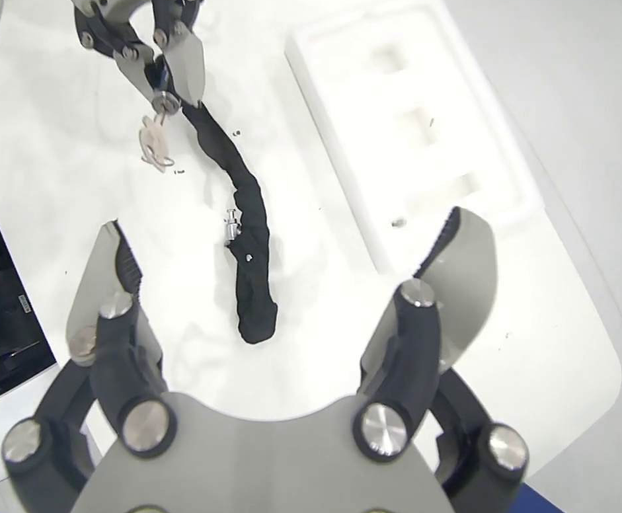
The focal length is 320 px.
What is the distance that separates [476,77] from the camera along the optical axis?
1.227ft

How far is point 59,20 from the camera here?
1.035 feet

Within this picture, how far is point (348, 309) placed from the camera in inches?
15.19

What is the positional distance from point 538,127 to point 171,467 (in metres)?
1.443

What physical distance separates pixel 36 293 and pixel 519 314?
1.883 ft

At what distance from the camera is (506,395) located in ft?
1.381

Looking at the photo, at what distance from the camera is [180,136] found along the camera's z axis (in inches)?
13.69

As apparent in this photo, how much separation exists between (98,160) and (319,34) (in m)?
0.301

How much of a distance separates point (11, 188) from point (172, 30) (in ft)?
0.974

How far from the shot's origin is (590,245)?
1146mm

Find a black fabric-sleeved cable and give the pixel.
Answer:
(252, 204)

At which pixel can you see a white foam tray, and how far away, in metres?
(326, 73), 0.343 metres

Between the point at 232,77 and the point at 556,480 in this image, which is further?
the point at 556,480

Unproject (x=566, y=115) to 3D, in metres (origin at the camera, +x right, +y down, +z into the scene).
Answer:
(0.953, -0.516, 1.141)

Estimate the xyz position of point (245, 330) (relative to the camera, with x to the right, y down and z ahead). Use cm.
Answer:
(-7.3, 8.0, 35.2)

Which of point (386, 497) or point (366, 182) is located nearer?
point (386, 497)

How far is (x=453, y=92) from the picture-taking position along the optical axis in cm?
37.4

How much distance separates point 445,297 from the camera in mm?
94

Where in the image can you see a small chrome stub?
(230,223)
